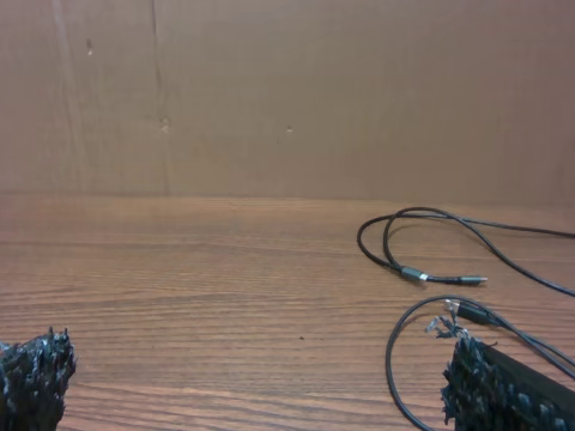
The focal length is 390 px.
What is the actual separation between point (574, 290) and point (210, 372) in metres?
0.401

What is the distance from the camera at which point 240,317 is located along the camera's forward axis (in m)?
0.374

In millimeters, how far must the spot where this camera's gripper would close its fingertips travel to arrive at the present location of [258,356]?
254

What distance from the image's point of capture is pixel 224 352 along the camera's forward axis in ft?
1.095

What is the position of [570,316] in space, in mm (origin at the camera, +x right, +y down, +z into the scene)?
(279, 100, 399)

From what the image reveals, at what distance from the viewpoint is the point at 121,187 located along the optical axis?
62.9 centimetres

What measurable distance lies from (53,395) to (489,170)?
0.667 metres

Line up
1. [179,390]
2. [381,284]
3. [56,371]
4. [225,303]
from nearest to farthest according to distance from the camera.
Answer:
[56,371], [179,390], [225,303], [381,284]

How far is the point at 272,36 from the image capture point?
0.538 meters

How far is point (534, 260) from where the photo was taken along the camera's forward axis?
49.4 cm

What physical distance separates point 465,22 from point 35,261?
2.085ft

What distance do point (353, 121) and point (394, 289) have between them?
276 millimetres

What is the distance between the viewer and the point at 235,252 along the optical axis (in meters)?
0.483

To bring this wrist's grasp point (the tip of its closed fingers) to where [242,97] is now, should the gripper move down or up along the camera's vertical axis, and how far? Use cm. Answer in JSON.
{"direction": "up", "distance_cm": 20.9}

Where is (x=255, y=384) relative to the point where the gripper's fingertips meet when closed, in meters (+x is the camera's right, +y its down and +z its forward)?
(-0.019, 0.100, 0.211)

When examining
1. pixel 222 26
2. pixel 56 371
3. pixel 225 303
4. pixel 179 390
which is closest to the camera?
pixel 56 371

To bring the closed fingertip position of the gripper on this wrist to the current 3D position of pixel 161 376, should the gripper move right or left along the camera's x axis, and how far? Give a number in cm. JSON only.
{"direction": "left", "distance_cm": 9.6}

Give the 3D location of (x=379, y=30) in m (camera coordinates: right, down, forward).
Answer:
(0.125, -0.254, 0.538)

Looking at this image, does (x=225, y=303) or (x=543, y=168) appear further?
(x=543, y=168)

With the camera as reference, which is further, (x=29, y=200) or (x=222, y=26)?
(x=29, y=200)

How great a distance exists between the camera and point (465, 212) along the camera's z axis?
617 mm

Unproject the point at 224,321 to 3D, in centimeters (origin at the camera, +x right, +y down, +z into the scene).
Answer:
(-6.1, 10.1, 36.9)

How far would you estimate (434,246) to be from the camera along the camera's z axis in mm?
517

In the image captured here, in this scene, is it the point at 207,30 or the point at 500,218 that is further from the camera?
the point at 500,218

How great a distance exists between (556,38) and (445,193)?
25.3 centimetres

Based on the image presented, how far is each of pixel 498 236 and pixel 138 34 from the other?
1.888 feet

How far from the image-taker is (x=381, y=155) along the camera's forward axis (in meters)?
0.614
